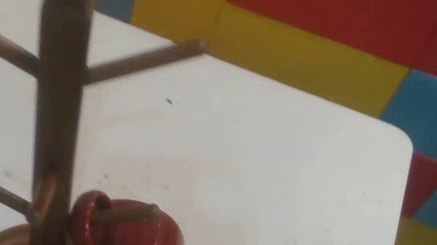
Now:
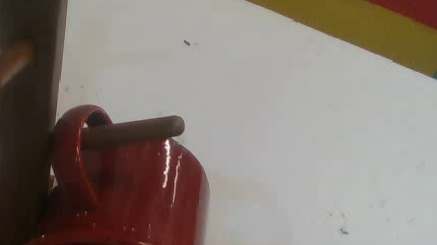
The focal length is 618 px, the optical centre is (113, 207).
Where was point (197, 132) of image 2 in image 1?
[179, 179]
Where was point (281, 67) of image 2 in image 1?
[247, 117]
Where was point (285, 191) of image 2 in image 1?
[250, 225]
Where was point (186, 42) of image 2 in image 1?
[168, 100]
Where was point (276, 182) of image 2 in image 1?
[242, 219]
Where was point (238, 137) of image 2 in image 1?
[212, 182]
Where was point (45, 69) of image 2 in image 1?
[64, 184]
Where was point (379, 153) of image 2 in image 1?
[326, 189]
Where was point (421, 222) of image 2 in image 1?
out of view
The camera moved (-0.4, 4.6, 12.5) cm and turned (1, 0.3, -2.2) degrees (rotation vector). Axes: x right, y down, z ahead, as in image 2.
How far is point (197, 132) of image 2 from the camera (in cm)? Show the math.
In image 1: (179, 179)
Lens distortion: small
Without the rotation = (179, 179) rotated by (-1, -0.3, 2.2) degrees = (177, 192)
Disparity in y = 192 - 132 = 60 px
Pixels from centre = 192 - 207 = -15 px
Depth = (focal length · move down - pixels from centre · move ahead) / disparity = (618 · 4.6 - (-15) · 12.5) / 60 = (2842.8 - (-187.5)) / 60 = 3030.3 / 60 = 50.5 cm
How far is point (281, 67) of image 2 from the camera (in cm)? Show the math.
In image 1: (247, 117)
Lens distortion: small
Without the rotation = (247, 117) rotated by (-1, -0.3, 2.2) degrees = (246, 133)
Disparity in y = 133 - 67 = 66 px
Pixels from centre = 133 - 207 = -74 px
Depth = (focal length · move down - pixels from centre · move ahead) / disparity = (618 · 4.6 - (-74) · 12.5) / 66 = (2842.8 - (-925)) / 66 = 3767.8 / 66 = 57.1 cm
